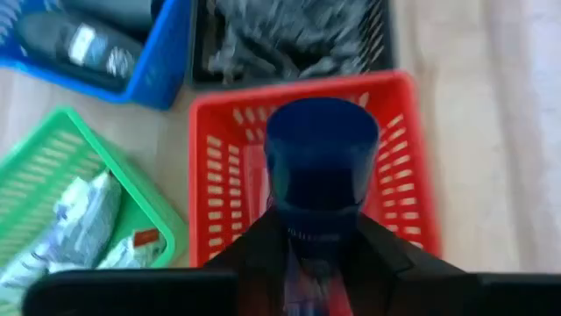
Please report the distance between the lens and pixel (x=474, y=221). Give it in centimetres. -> Around 17.3 cm.
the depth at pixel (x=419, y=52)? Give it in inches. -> Around 7.8 in.
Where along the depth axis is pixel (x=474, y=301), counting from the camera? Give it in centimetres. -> Around 3.7 cm.
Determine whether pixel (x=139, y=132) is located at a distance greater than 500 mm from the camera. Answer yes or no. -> No.
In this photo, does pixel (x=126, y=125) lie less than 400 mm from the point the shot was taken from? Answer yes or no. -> Yes.
